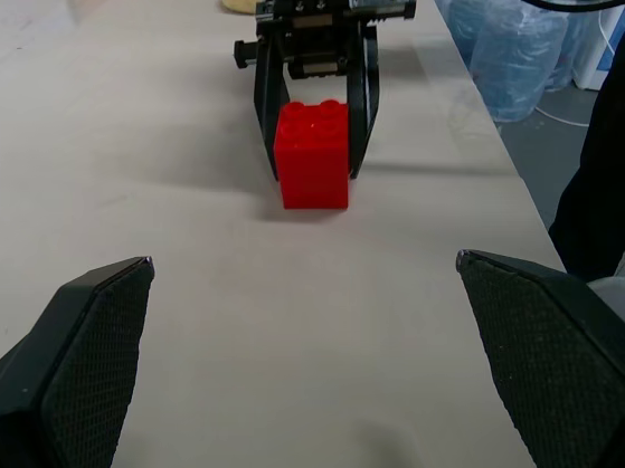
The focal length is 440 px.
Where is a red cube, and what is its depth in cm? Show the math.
Location: (313, 133)
Edge pixels: (311, 106), (311, 208)
Apparent span = 208 - 106 = 102 px
Real span ≈ 4.6 cm
Depth = focal length × real span / apparent span = 440 × 4.6 / 102 = 19.8 cm
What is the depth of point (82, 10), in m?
0.46
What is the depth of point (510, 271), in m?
0.08
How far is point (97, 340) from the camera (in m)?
0.07
